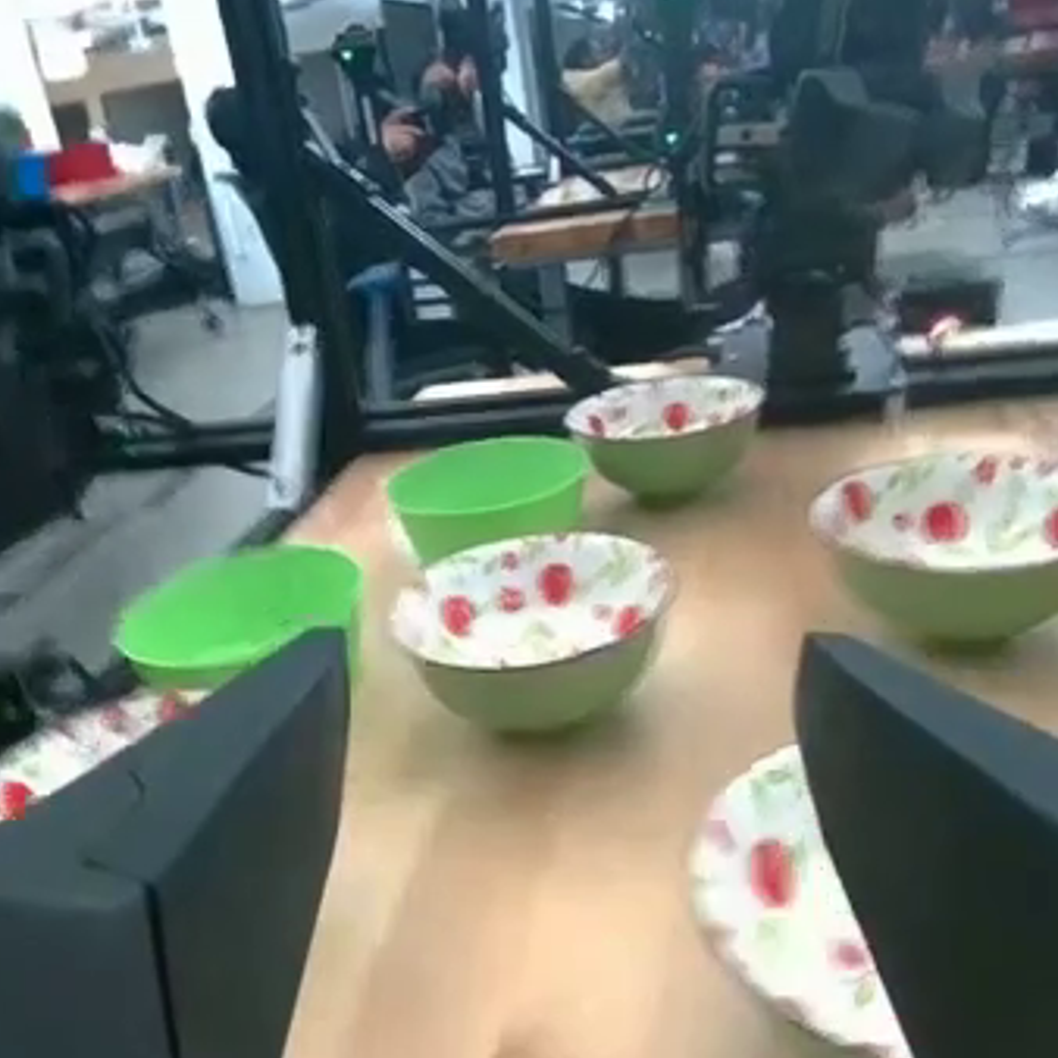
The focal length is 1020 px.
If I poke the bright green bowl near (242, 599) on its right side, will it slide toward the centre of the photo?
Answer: no
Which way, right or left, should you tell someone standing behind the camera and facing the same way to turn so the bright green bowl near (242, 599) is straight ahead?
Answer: left
